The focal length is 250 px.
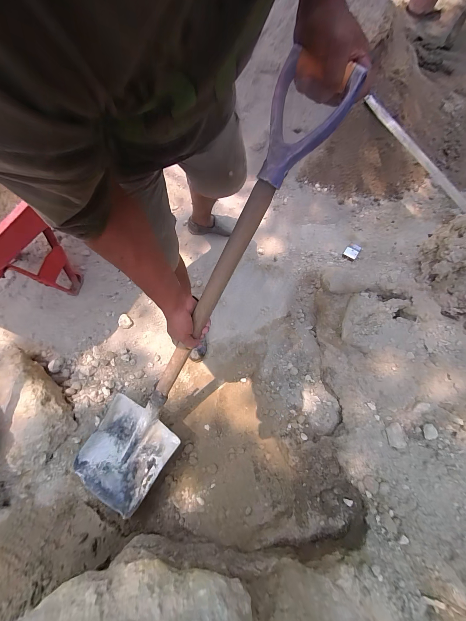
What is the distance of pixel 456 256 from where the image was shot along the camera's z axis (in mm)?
613

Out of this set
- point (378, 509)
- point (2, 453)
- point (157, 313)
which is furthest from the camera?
point (157, 313)

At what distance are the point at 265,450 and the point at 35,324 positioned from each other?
100.4cm

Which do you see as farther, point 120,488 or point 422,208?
point 422,208

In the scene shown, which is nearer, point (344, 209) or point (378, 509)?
point (378, 509)

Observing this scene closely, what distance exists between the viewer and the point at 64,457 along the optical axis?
76.2 centimetres

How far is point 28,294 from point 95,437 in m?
0.706

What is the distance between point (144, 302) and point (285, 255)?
68.3cm

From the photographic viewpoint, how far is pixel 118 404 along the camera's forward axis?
71.2 centimetres

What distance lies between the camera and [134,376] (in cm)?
94.2

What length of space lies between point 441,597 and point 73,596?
70.4 cm

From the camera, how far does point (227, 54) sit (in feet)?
0.882

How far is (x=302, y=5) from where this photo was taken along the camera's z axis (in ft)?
1.058

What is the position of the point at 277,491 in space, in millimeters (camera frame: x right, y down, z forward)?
(132, 535, 731)

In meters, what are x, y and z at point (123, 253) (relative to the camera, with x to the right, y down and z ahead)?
(-0.179, -0.093, 0.403)

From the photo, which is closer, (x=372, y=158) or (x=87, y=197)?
(x=87, y=197)

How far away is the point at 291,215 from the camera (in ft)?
4.100

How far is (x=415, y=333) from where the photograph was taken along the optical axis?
2.343ft

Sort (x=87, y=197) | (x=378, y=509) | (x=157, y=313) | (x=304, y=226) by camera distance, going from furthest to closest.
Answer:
(x=304, y=226) → (x=157, y=313) → (x=378, y=509) → (x=87, y=197)

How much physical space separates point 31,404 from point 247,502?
706mm

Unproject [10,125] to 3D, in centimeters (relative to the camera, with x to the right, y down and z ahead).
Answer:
(-13.8, -11.5, 15.4)

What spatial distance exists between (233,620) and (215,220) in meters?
1.168

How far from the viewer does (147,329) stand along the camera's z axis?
3.368 feet
